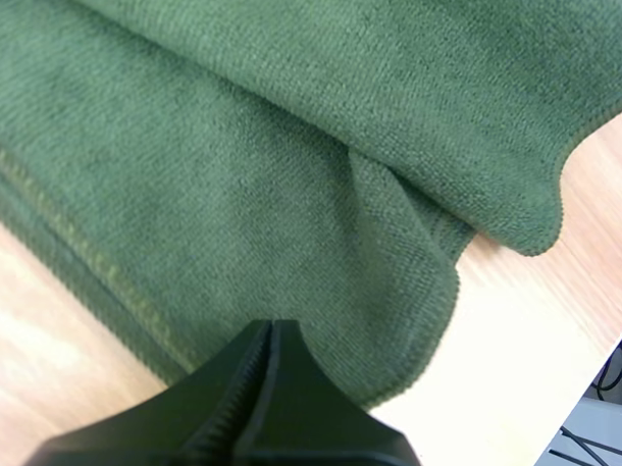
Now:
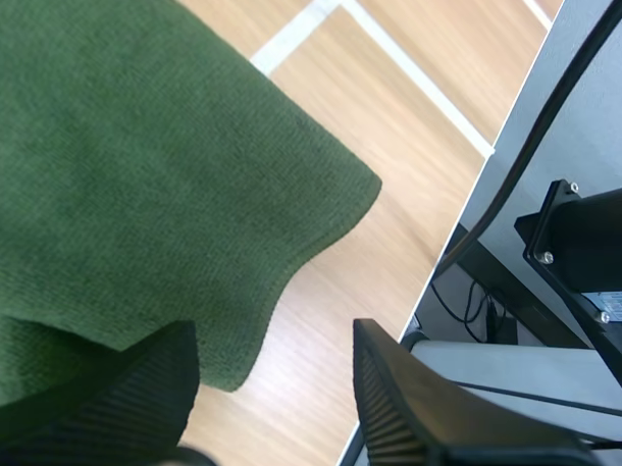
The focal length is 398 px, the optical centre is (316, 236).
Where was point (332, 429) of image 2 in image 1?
[574, 356]
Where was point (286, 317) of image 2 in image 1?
hidden
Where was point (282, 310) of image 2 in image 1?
hidden
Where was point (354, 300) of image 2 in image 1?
[607, 232]
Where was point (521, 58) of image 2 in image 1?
out of view
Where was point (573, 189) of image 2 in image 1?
out of view
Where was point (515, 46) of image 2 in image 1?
out of view
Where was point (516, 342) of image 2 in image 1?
out of view
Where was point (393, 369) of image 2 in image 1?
on the gripper
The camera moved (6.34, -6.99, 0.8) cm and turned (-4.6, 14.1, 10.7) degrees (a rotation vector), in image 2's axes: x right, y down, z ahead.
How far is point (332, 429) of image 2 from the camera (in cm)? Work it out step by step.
In image 1: (574, 356)
Lens distortion: small
Corrected for the turn = (574, 356) rotated by (4.6, -14.1, -10.7) degrees = (462, 275)
Disparity in y = 275 - 429 = -154 px
Pixels from centre = 275 - 236 = 39 px
Depth = (focal length × move down - pixels from centre × move ahead) / disparity = (398 × (-6.99) - 39 × 0.8) / (-154) = (-2782.02 - 31.2) / (-154) = -2813.22 / (-154) = 18.3 cm
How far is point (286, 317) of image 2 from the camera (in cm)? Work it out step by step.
In image 1: hidden, so can't triangulate
Depth by eye ≈ 18.1 cm
